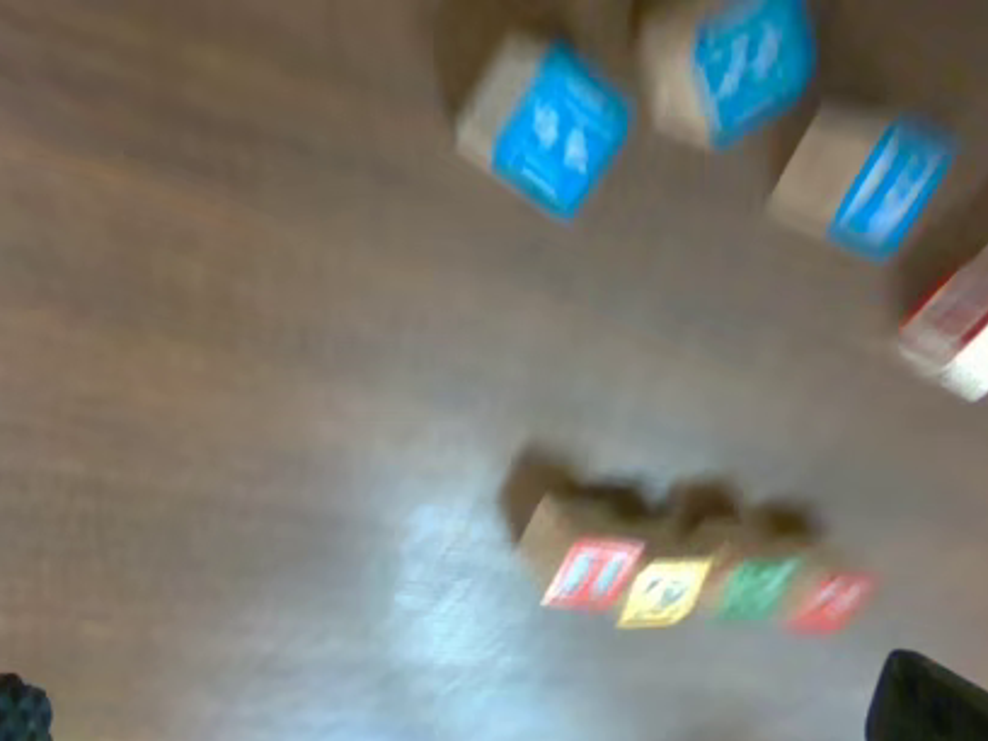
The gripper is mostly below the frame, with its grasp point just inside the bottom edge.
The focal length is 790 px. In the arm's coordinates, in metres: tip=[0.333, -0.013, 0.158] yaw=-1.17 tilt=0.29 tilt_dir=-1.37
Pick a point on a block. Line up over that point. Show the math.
Block: pixel (543, 124)
Where the gripper would land: (274, 284)
Offset right in the picture ≈ 0.069 m
Offset up in the picture ≈ 0.048 m
Picture right, in the arm's axes = (cos(yaw), sin(yaw)) = (cos(-1.17), sin(-1.17)) = (0.390, -0.921)
Picture up, in the arm's axes = (-sin(yaw), cos(yaw)) = (0.921, 0.390)
Move = offset right * picture right + offset up * picture up = 0.069 * (0.390, -0.921) + 0.048 * (0.921, 0.390) = (0.071, -0.045) m
New position = tip + move = (0.333, -0.013) + (0.071, -0.045) = (0.404, -0.058) m
Length of the move = sqrt(0.071^2 + (-0.045)^2) = 0.084 m
Lined up before moving (within 0.02 m)? 0.084 >= 0.02, so no
